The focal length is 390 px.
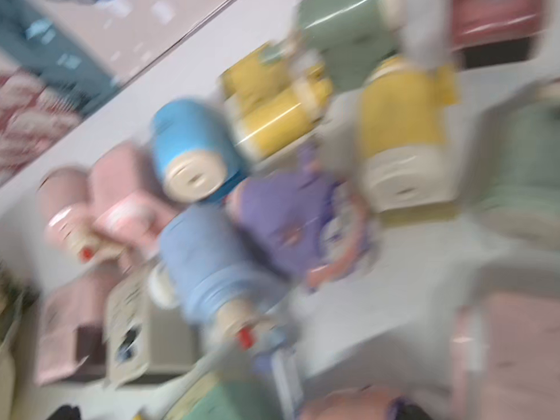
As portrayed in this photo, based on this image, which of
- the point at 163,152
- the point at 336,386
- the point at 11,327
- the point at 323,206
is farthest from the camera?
the point at 11,327

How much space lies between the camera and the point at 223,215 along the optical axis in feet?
0.855

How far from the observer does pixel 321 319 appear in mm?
283

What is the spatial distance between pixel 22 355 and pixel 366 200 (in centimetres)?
40.3

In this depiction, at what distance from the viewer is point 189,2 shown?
513 mm

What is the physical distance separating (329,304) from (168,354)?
0.404ft

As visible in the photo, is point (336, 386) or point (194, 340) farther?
point (194, 340)

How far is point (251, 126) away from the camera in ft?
1.044

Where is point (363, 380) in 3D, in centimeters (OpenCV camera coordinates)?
(5.2, 10.2, 25.8)

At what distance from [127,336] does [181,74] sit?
0.994 feet

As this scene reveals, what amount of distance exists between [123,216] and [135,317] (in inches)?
3.12

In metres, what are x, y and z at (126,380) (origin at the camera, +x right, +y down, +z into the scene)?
(-0.112, 0.115, 0.271)

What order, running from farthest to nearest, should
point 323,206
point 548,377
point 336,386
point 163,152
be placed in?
point 163,152, point 336,386, point 323,206, point 548,377

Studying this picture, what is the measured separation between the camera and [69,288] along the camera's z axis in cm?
32.8

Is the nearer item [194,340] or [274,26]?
[194,340]

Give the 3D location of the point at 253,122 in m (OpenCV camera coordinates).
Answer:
(-0.024, -0.068, 0.318)

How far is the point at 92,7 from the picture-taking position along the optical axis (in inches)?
18.88

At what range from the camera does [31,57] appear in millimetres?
498

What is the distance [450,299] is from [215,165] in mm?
184

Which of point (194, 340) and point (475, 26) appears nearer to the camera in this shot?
point (475, 26)

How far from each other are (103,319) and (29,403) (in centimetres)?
15.9

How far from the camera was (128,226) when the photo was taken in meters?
0.316

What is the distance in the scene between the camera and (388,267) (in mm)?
278
